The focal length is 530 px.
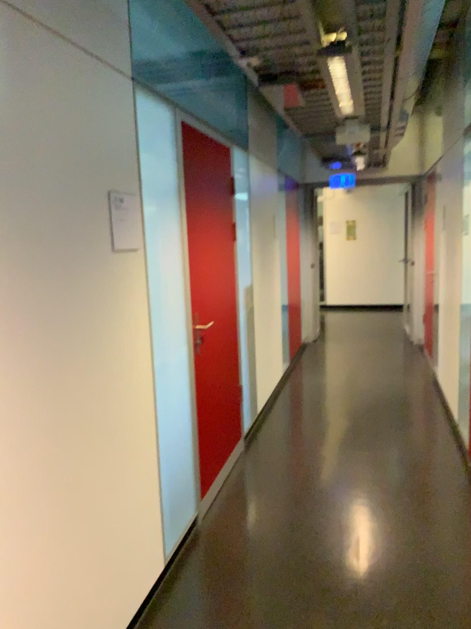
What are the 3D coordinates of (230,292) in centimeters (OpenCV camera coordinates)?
(-3, -10, 347)

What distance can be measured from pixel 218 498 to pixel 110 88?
89.3 inches

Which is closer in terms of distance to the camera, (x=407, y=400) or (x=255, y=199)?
(x=255, y=199)

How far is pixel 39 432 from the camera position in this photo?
148 centimetres

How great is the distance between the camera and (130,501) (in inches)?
80.4

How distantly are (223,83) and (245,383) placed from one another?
7.21 feet

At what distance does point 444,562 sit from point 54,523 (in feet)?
5.95

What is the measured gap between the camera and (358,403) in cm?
468

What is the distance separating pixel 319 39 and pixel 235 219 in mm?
1546

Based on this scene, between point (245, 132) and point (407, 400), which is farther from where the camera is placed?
point (407, 400)

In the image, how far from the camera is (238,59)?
2.38 meters

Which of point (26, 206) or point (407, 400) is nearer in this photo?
point (26, 206)

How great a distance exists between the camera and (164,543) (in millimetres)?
2393

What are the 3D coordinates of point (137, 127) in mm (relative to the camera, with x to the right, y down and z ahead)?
(-388, -717, 2102)

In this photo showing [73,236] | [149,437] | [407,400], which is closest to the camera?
[73,236]

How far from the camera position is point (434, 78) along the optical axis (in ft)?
14.9

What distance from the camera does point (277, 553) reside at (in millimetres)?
2523

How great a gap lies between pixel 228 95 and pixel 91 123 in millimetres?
2269

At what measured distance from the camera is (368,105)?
3320mm

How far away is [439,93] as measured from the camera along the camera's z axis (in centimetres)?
452

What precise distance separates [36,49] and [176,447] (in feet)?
5.89

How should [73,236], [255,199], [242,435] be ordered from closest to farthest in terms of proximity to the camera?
[73,236], [242,435], [255,199]

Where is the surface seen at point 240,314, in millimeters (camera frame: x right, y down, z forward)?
(42, 49, 3744)
